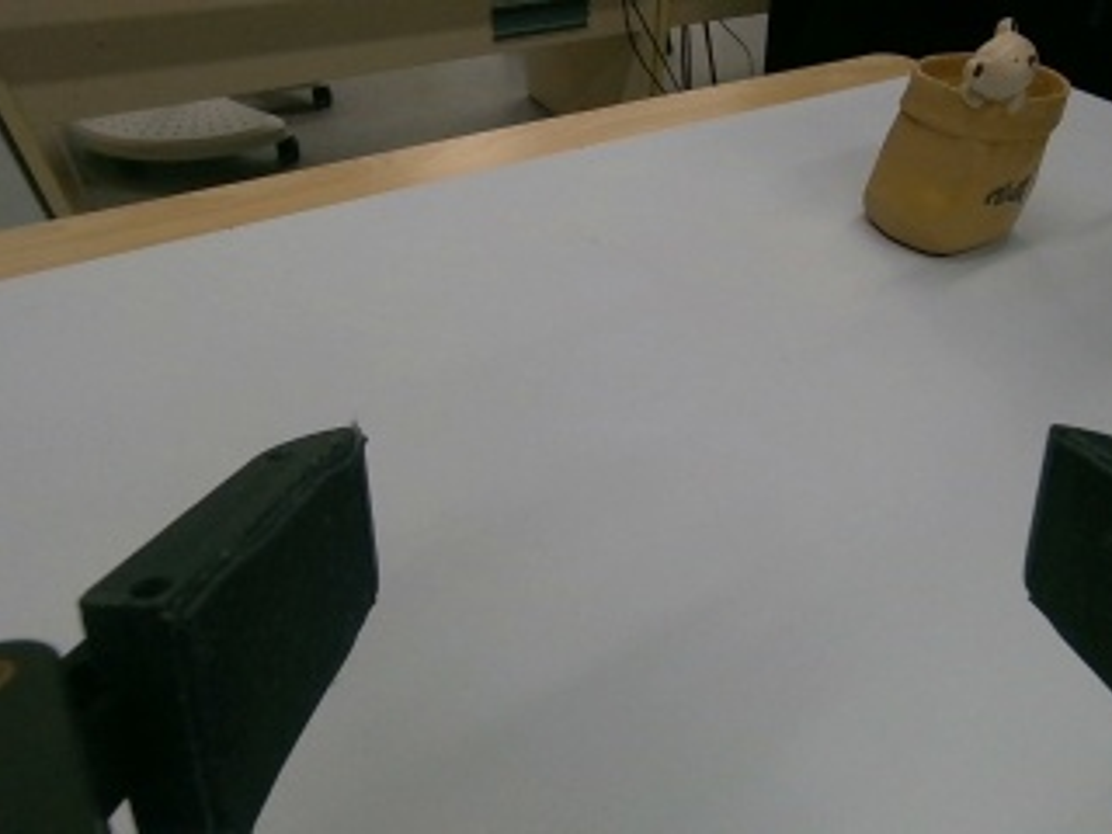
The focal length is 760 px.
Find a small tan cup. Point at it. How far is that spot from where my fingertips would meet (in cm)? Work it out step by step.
Where the fingertips would meet: at (687, 466), depth ≈ 11.4 cm
Small tan cup: at (957, 154), depth ≈ 34.8 cm
Forward = object depth − fingertip depth = 34.8 − 11.4 = 23.4 cm
Right of the fingertips ≈ 14.5 cm
Down from the fingertips ≈ -12.9 cm
Total distance = √(forward² + right² + down²) = √(23.4² + 14.5² + (-12.9)²) = 30.4 cm
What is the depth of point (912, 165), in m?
0.36
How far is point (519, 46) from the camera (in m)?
1.53
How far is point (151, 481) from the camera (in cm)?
25.1
